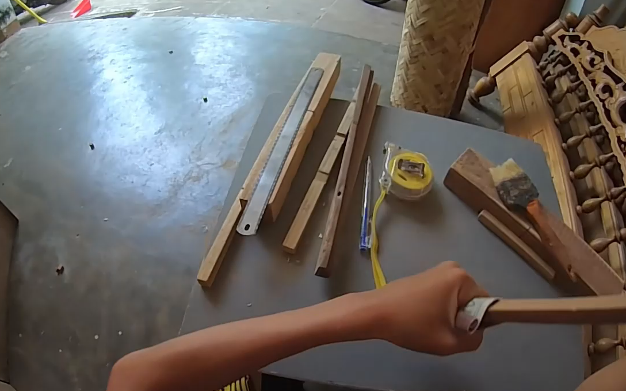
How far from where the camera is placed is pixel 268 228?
0.387 metres

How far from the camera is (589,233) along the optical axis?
0.647 meters

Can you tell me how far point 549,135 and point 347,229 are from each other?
0.774m

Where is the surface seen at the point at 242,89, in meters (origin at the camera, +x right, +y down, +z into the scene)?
(-0.281, -0.432, 1.371)

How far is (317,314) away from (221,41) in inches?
67.20

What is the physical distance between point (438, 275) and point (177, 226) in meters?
0.864

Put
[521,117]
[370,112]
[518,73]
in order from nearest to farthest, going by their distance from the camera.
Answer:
[370,112], [521,117], [518,73]

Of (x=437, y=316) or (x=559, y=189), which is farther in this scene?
(x=559, y=189)

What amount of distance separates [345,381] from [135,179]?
1009 mm

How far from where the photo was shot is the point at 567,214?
0.642 meters

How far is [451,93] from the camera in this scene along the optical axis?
1.181m

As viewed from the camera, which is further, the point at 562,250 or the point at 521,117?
the point at 521,117

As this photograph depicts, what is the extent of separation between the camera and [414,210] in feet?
1.344

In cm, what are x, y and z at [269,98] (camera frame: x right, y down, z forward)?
(-6.4, -14.9, 52.5)

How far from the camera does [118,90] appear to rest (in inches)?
53.54

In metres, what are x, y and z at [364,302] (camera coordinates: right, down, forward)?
(0.038, 0.077, 0.248)

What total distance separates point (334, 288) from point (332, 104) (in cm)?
29.2

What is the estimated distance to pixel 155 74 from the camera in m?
1.446

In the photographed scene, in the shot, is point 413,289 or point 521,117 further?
point 521,117

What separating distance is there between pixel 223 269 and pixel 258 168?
118 millimetres

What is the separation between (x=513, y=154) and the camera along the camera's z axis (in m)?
0.489

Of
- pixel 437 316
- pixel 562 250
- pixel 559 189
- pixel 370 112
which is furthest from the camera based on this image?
pixel 559 189

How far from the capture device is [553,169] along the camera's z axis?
0.754 m
